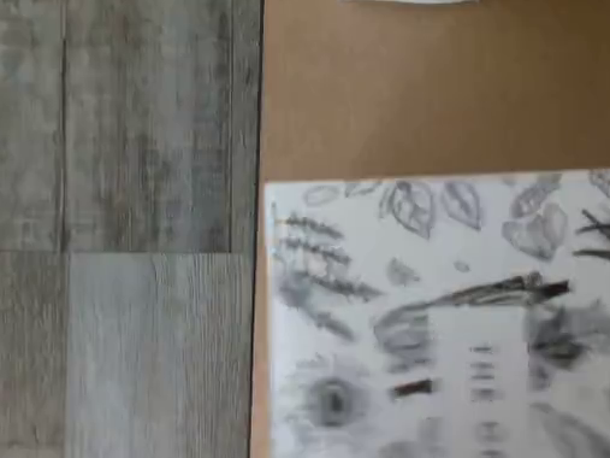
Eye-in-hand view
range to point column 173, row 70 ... 38.2 cm
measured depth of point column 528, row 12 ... 30.8 cm
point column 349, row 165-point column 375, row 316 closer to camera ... point column 375, row 316
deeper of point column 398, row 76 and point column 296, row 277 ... point column 398, row 76
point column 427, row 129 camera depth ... 30.3 cm
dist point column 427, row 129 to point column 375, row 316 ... 20.2 cm
